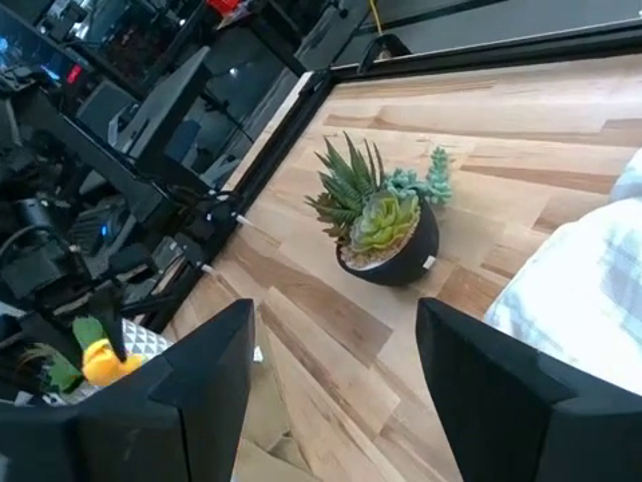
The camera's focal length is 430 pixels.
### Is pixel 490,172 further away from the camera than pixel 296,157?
No.

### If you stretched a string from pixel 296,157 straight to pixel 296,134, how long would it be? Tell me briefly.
Around 6.7 centimetres.

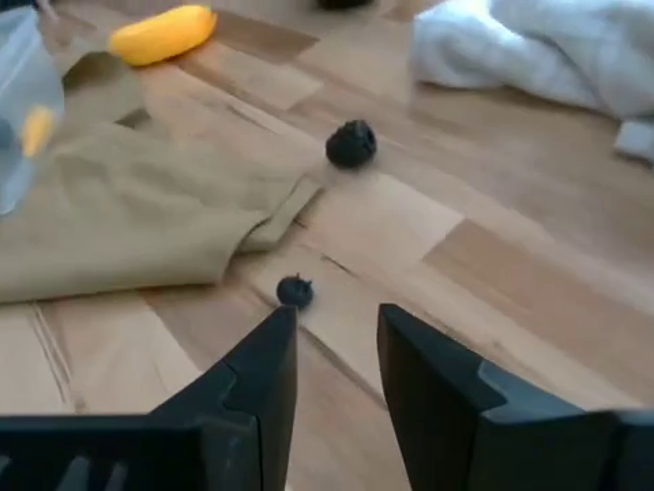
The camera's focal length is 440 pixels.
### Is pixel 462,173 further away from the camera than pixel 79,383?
Yes.

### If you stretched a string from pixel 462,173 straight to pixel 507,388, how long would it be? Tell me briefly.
Around 17.5 centimetres.

